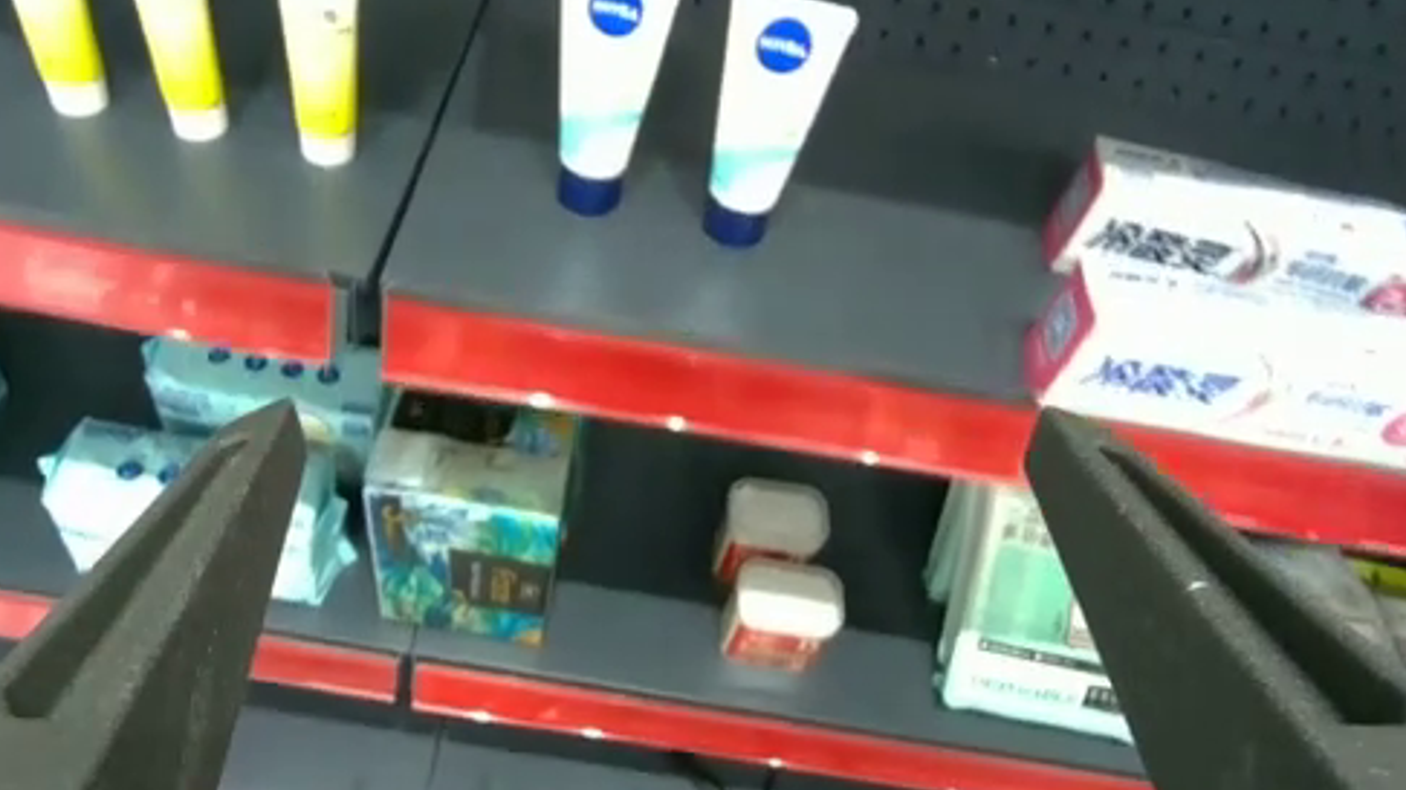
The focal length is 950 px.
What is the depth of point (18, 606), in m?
0.733
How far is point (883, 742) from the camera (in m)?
0.774
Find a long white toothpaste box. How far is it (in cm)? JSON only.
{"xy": [1210, 360], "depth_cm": 41.4}
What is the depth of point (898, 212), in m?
0.522
